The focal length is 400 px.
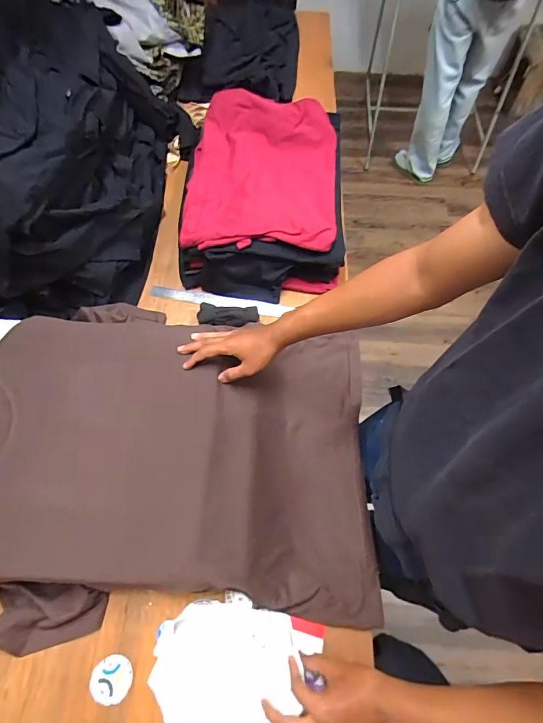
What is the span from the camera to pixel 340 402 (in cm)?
76.2

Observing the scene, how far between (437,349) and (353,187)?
100.4 cm

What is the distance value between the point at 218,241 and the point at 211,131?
0.391 m

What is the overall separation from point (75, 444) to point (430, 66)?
209.9 centimetres

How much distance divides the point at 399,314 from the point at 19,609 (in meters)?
0.691

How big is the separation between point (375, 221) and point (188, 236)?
4.954 ft

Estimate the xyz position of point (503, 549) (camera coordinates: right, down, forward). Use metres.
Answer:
(0.180, 0.146, 0.308)

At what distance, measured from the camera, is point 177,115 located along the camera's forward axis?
104.8 centimetres

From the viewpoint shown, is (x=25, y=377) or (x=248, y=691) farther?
(x=25, y=377)

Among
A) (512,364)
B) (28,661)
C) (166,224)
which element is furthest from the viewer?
(166,224)

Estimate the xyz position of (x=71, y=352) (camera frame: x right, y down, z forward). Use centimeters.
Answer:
(-34.0, -1.6, 67.6)

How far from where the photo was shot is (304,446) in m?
0.727

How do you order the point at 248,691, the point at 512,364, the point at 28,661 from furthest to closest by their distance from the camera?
the point at 28,661
the point at 248,691
the point at 512,364

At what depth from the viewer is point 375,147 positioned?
2.343 metres

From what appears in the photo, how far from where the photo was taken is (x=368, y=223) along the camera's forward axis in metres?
2.035

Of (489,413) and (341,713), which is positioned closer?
(489,413)

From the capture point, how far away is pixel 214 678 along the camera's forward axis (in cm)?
53.9

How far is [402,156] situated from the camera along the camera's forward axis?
7.570 ft

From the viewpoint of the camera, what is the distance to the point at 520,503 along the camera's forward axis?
0.300 metres

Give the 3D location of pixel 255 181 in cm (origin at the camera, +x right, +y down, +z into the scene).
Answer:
(-3.7, -42.1, 92.8)

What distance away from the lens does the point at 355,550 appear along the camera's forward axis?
2.147ft

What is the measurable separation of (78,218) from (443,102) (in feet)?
6.278
